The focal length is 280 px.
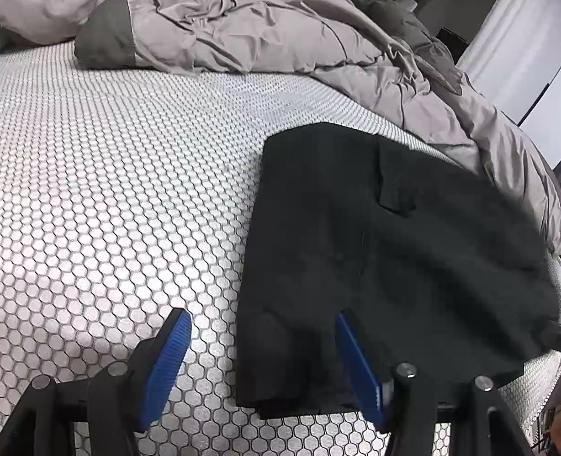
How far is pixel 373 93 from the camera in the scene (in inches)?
28.91

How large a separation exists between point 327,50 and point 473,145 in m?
0.596

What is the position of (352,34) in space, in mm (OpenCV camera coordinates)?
(224, -585, 675)

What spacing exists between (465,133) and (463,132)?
2.9cm

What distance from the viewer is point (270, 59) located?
571 mm

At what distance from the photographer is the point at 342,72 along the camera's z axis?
2.277 feet

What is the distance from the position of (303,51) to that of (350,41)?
19.0 centimetres

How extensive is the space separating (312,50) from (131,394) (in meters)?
0.780

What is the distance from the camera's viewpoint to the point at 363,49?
70.7 centimetres

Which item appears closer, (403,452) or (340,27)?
(403,452)

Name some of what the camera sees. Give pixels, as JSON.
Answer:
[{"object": "bed", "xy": [64, 228]}]

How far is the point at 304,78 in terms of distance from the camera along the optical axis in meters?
0.656

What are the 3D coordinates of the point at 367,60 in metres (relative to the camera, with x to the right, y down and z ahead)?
(0.273, -0.518, 0.727)

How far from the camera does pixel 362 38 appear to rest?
0.694 meters

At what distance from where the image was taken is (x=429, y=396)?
2.40 inches

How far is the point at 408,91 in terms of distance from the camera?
29.90 inches
